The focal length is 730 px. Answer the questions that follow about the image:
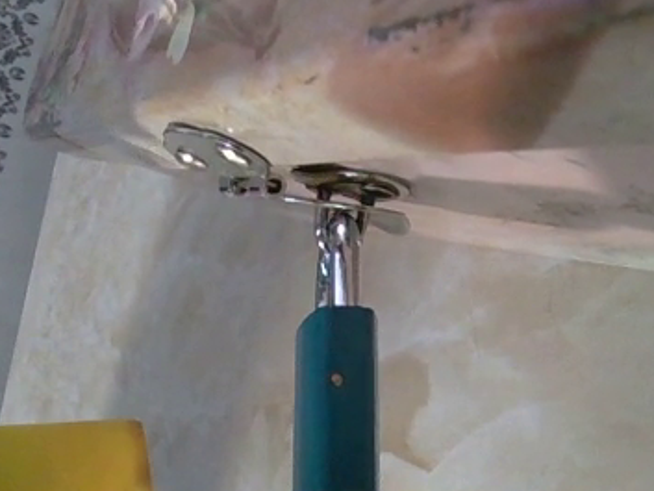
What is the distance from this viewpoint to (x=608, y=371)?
0.13 m

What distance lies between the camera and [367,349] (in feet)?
0.31

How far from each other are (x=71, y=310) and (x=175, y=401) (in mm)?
213

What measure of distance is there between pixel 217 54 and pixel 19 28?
28.88 inches

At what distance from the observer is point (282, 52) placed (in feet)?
0.24

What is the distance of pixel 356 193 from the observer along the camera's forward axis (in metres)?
0.10

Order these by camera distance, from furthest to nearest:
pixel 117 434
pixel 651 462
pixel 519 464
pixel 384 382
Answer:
pixel 384 382, pixel 117 434, pixel 519 464, pixel 651 462

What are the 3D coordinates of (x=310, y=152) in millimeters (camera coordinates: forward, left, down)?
(86, 2, -11)

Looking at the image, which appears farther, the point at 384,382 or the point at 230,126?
the point at 384,382

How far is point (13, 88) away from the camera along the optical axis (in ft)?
2.36

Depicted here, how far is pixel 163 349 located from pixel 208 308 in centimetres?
4.2

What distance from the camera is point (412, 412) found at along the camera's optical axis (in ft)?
0.55

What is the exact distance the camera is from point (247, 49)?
0.08 metres

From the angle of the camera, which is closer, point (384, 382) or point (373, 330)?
point (373, 330)

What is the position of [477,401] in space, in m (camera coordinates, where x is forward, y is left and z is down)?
(0.150, -0.031, 0.033)

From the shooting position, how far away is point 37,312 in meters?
0.56

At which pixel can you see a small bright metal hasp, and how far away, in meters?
(288,182), 0.101 meters

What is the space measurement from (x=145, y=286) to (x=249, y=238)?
107mm
